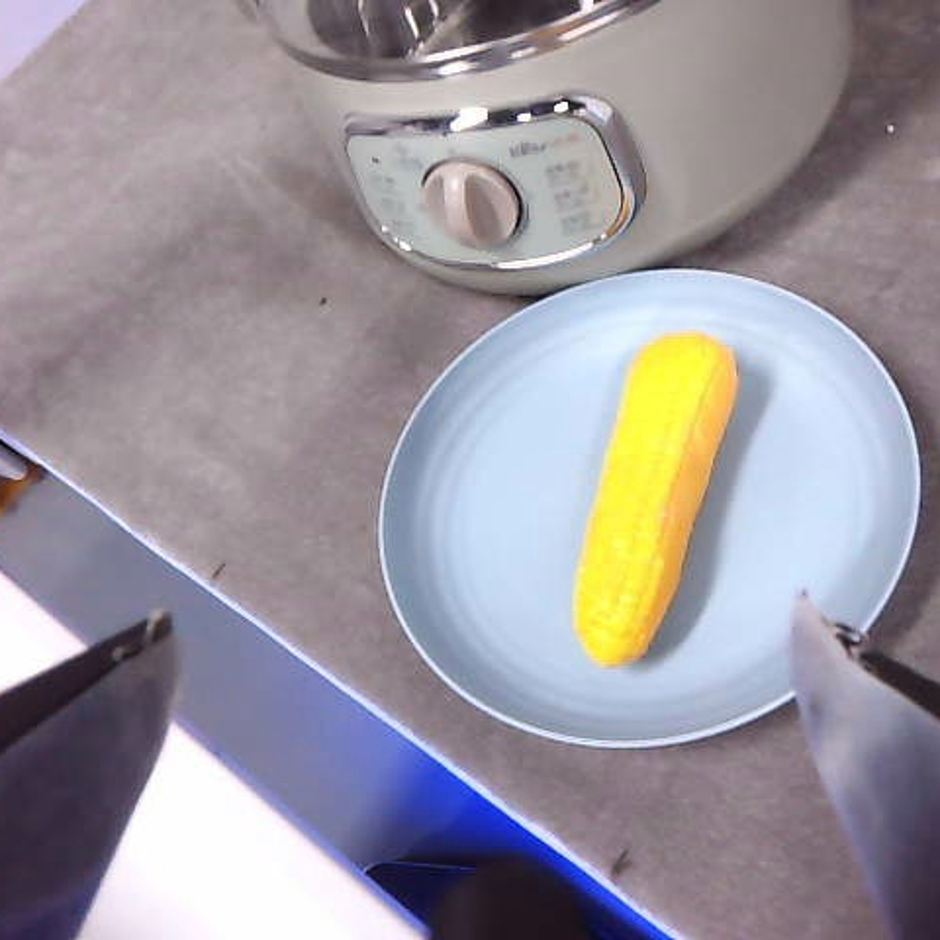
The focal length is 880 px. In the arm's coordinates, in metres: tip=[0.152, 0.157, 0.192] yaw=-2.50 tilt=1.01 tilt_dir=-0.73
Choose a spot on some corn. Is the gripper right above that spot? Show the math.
Corn: pixel (678, 400)
Going straight down, the gripper lands at: (659, 876)
Offset right in the image ≈ 0.028 m
Offset up in the image ≈ 0.150 m
Image right, in the arm's axes = (cos(yaw), sin(yaw)) = (cos(-2.50), sin(-2.50)) = (-0.801, -0.598)
Image up, in the arm's axes = (-sin(yaw), cos(yaw)) = (0.598, -0.801)
Move = offset right × image right + offset up × image up = 0.028 × (-0.801, -0.598) + 0.150 × (0.598, -0.801) = (0.067, -0.137) m
Goal = tip + move = (0.152, 0.157) + (0.067, -0.137) = (0.219, 0.020) m
Length of the move = √(0.067² + (-0.137)²) = 0.153 m
Lined up (within 0.02 m)? 0.153 ≥ 0.02, so no
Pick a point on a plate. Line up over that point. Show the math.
Plate: pixel (813, 498)
Going straight down, the gripper lands at: (659, 876)
Offset right in the image ≈ 0.070 m
Offset up in the image ≈ 0.122 m
Image right, in the arm's axes = (cos(yaw), sin(yaw)) = (cos(-2.50), sin(-2.50)) = (-0.801, -0.598)
Image up, in the arm's axes = (-sin(yaw), cos(yaw)) = (0.598, -0.801)
Move = offset right × image right + offset up × image up = 0.070 × (-0.801, -0.598) + 0.122 × (0.598, -0.801) = (0.017, -0.140) m
Goal = tip + move = (0.152, 0.157) + (0.017, -0.140) = (0.169, 0.017) m
Length of the move = √(0.017² + (-0.140)²) = 0.141 m
Already lined up (within 0.02 m)? 0.141 ≥ 0.02, so no
